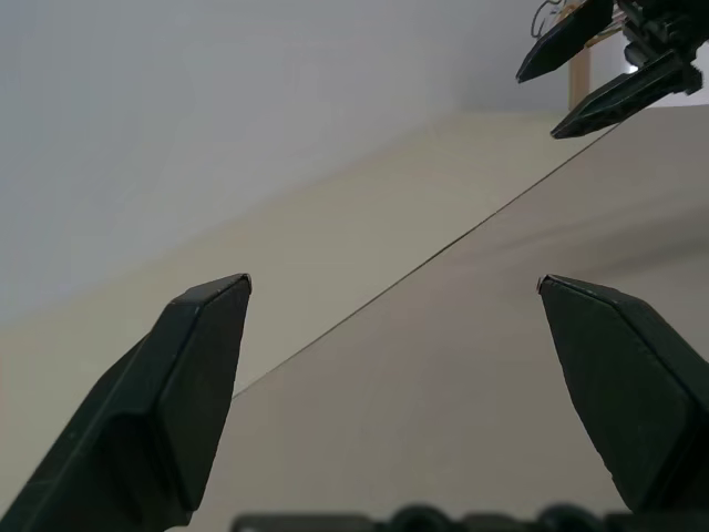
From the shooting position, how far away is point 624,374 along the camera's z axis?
0.241 ft

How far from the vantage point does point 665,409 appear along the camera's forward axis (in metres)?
0.064

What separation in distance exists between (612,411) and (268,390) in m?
0.288

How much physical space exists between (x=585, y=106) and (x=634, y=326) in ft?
0.793

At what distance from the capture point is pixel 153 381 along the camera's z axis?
6.2cm

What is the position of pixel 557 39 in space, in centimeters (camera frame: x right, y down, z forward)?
(13.4, -15.1, 28.5)

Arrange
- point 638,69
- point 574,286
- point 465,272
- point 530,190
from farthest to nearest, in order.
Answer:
point 530,190 → point 465,272 → point 638,69 → point 574,286

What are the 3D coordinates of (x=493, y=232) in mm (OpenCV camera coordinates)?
(154, -39, 483)

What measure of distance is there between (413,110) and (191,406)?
886mm

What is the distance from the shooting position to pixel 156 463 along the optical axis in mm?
64

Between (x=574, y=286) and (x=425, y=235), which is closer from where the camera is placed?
(x=574, y=286)

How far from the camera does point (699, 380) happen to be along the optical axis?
0.062m

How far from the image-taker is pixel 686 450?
0.062m

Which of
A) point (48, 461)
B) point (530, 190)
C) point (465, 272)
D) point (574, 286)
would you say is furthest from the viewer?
point (530, 190)

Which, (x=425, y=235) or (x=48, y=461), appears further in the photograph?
(x=425, y=235)

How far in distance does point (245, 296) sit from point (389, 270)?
1.160 feet

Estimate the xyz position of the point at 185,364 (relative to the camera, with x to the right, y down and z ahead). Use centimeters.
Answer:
(-2.6, 1.5, 6.6)

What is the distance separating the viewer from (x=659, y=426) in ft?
0.213

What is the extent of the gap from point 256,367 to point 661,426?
32.7 centimetres

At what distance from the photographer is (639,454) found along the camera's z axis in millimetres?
69

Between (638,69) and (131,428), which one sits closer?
(131,428)

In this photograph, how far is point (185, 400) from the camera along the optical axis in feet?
0.217
